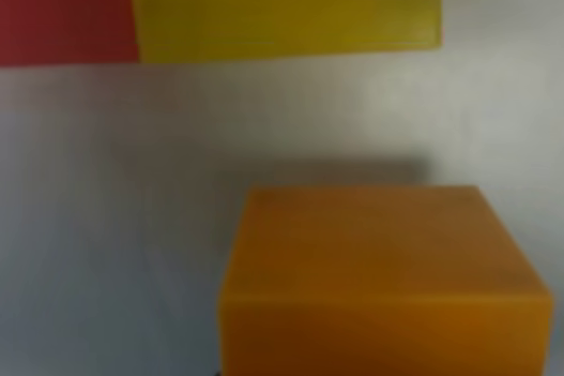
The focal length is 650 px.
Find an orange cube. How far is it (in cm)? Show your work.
Position in the image: (383, 322)
Edges: (220, 337), (547, 337)
Apparent span = 547 - 220 = 327 px
True span: about 4.0 cm
Depth = focal length * true span / apparent span = 650 * 4.0 / 327 = 8.0 cm
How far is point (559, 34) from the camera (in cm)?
12.4
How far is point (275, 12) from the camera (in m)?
0.09
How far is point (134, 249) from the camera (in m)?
0.14
